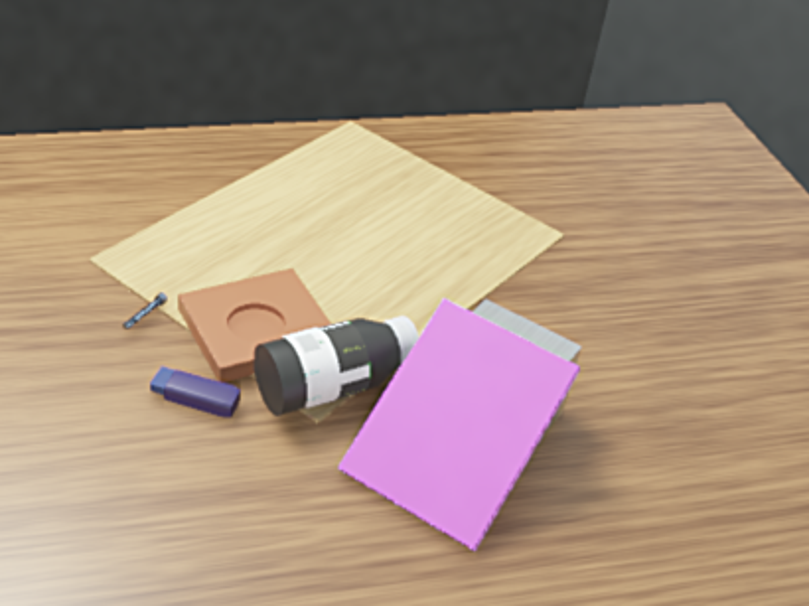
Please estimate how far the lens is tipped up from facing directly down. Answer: approximately 51 degrees
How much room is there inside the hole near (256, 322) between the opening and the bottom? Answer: approximately 0.5 cm
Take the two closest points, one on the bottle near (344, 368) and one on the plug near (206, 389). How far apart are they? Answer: approximately 1.1 cm
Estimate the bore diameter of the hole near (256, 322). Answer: approximately 3.6 cm
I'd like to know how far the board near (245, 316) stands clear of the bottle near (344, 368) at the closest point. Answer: approximately 0.7 cm
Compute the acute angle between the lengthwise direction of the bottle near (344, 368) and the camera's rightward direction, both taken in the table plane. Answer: approximately 29 degrees
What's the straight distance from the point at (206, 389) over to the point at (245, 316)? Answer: approximately 7.1 cm
